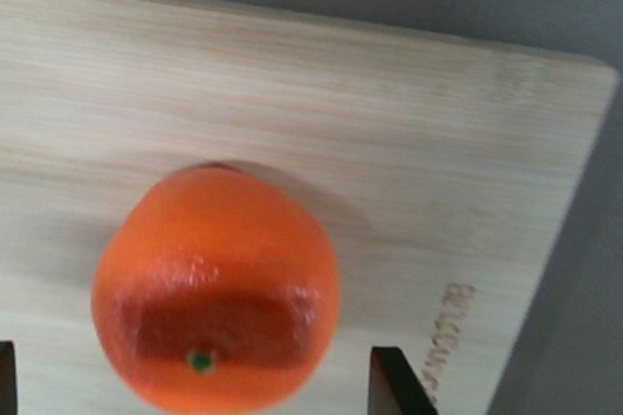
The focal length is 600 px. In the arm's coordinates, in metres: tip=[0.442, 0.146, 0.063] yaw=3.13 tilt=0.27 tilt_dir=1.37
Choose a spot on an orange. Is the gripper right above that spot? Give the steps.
Orange: at (217, 284)
Spot straight below the gripper: (194, 369)
Gap right in the image: about 0.007 m
Gap up in the image: about 0.025 m
Image right, in the arm's axes = (cos(yaw), sin(yaw)) = (cos(3.13), sin(3.13)) = (-1.000, 0.012)
Image up, in the arm's axes = (-sin(yaw), cos(yaw)) = (-0.012, -1.000)
Move = gap right * image right + gap up * image up = 0.007 * (-1.000, 0.012) + 0.025 * (-0.012, -1.000) = (-0.007, -0.025) m
New position = tip + move = (0.442, 0.146) + (-0.007, -0.025) = (0.435, 0.121) m
Length of the move = sqrt((-0.007)^2 + (-0.025)^2) = 0.026 m
Lined up (within 0.02 m)? 0.026 >= 0.02, so no
